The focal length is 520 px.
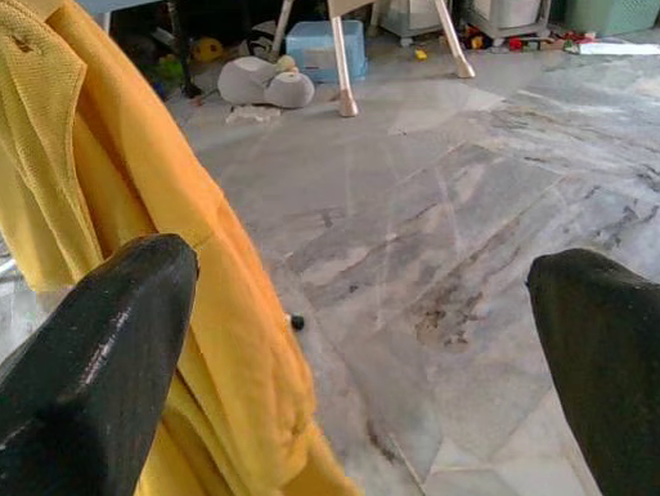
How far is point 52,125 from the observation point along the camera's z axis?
173 mm

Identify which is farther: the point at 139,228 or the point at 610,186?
the point at 610,186

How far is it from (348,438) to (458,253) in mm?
562

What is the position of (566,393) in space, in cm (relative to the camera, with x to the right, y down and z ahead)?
(4.2, 2.6, 9.3)

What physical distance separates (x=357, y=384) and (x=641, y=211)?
0.922 m

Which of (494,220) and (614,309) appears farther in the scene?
(494,220)

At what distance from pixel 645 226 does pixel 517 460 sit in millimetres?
774

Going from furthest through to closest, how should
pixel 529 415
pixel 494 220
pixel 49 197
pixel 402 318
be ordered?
pixel 494 220 > pixel 402 318 > pixel 529 415 > pixel 49 197

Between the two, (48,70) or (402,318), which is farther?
(402,318)

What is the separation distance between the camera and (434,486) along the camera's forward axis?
87.3cm

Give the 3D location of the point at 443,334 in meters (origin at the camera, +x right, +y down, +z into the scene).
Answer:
(0.238, 0.182, 1.106)

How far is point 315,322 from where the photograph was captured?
1144mm

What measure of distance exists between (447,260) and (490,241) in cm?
13.7

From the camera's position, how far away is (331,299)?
1194 mm

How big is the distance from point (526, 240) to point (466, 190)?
0.248 metres

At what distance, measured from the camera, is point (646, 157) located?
157.9 cm

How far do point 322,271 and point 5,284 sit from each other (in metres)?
0.819

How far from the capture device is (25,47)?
0.531 ft

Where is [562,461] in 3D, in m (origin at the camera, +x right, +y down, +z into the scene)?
(0.395, 0.364, 0.899)

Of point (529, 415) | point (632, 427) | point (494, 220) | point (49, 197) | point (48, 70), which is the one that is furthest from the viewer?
point (494, 220)

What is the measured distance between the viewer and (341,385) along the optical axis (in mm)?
1021

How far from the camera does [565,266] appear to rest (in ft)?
0.308

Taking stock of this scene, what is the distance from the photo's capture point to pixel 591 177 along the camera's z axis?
59.55 inches
